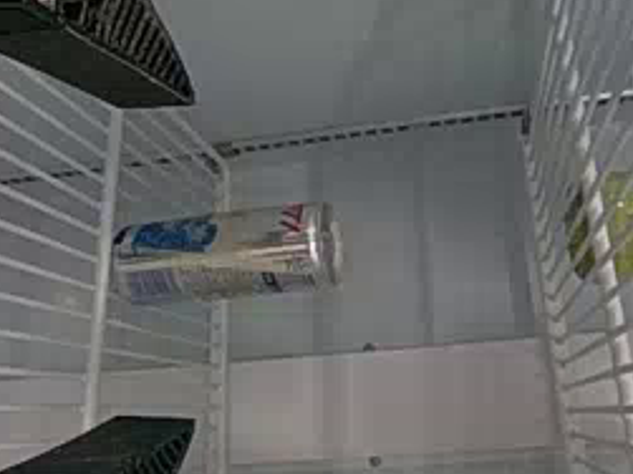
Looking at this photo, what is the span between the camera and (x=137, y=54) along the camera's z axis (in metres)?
0.147

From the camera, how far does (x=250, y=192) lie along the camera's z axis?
53.7cm

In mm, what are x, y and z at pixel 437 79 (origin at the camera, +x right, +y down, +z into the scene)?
(93, -120, 414)

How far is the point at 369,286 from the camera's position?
1.592 ft

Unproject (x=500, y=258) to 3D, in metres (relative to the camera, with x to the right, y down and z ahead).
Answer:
(0.160, 0.019, 0.460)

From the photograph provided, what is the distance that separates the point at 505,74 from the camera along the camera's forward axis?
0.405 meters

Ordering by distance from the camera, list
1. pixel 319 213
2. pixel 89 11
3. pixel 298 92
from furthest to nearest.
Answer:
pixel 298 92 → pixel 319 213 → pixel 89 11

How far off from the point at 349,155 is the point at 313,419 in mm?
240

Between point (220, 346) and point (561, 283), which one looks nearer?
point (561, 283)

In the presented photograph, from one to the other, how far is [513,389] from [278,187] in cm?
27.9

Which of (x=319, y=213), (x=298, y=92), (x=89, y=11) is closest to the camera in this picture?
(x=89, y=11)

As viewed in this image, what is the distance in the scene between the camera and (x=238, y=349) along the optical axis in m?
0.496

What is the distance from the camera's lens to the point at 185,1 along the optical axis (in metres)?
0.344

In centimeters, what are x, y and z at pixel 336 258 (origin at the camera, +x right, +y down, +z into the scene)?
(1.3, 1.3, 33.8)

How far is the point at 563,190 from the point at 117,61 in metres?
0.273

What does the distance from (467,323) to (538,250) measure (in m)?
0.086

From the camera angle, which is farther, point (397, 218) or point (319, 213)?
point (397, 218)

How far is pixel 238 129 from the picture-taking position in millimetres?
492

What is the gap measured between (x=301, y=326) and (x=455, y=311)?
0.447 ft

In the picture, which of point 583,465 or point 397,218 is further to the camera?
point 397,218

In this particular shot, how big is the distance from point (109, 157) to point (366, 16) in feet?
0.602

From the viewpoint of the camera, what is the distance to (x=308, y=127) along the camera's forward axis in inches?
19.04

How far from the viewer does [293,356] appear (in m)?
0.478
